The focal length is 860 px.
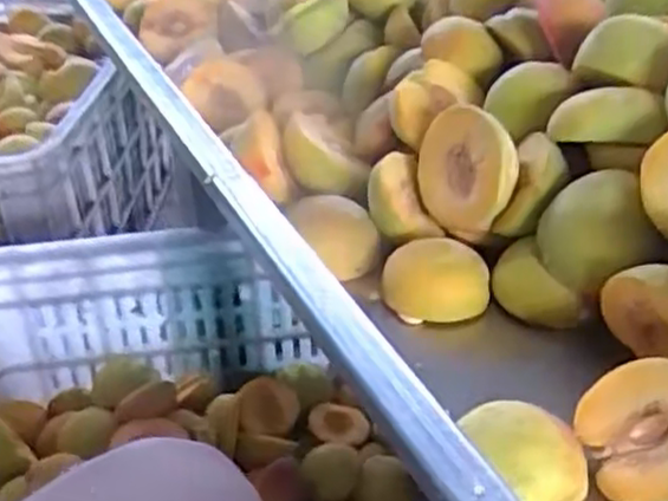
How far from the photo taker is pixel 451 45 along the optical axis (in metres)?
0.536

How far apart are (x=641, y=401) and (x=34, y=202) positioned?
0.668m

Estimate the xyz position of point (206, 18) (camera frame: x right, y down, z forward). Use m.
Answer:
(-0.102, -0.187, 0.710)

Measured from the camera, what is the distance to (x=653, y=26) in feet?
1.548

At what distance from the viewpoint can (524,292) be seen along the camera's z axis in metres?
0.438

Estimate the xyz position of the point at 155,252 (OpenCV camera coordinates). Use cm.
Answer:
(-14.9, 0.3, 72.6)

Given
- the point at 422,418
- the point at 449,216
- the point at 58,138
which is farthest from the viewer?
the point at 58,138

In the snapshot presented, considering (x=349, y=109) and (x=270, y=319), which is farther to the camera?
(x=270, y=319)

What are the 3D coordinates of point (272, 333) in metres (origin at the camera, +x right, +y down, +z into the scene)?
(-0.056, 0.078, 0.793)

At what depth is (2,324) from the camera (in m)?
0.721

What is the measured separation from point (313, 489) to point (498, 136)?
0.390m

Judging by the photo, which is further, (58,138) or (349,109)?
(58,138)

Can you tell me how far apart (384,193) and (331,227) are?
3.6 cm

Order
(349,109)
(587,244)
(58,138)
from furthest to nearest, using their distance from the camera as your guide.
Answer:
(58,138) → (349,109) → (587,244)

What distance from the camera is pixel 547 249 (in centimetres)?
43.1

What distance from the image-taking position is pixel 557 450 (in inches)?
13.15

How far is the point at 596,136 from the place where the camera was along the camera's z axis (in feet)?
1.459

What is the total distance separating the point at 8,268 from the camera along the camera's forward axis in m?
0.698

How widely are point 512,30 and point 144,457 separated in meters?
0.345

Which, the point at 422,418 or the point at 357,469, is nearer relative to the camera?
the point at 422,418

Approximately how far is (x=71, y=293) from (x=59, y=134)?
0.827 feet

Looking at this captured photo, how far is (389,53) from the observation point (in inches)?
22.97

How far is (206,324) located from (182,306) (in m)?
0.030
